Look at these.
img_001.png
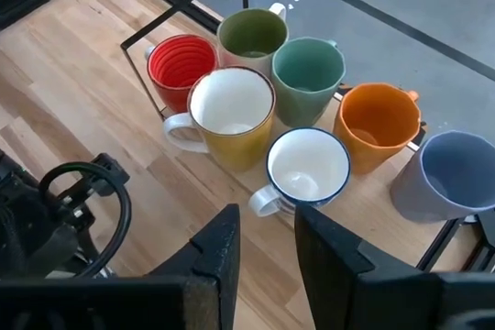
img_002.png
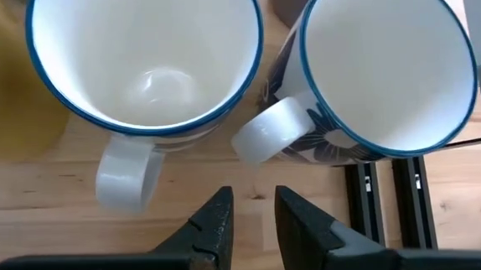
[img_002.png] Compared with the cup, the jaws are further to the right in the image.
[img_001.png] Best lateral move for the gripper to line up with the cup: right.
